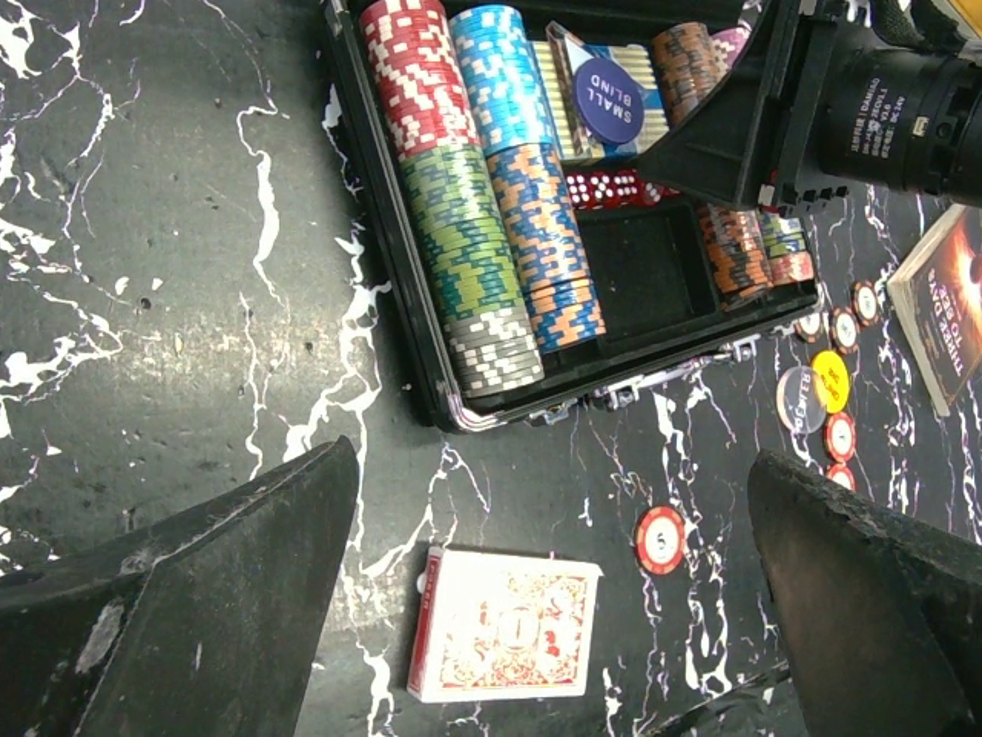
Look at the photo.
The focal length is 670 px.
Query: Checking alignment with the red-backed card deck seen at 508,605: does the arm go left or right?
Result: left
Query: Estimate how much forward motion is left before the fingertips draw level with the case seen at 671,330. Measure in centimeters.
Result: 18.3cm
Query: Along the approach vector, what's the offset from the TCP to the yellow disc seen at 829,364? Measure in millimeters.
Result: 258mm
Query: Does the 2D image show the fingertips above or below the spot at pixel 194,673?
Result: above
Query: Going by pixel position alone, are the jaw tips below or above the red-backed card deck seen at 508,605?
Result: above
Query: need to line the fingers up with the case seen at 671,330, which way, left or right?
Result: right
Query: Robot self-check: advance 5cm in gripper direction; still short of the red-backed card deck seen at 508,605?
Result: no
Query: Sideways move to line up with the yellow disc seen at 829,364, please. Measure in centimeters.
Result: 21.7cm right
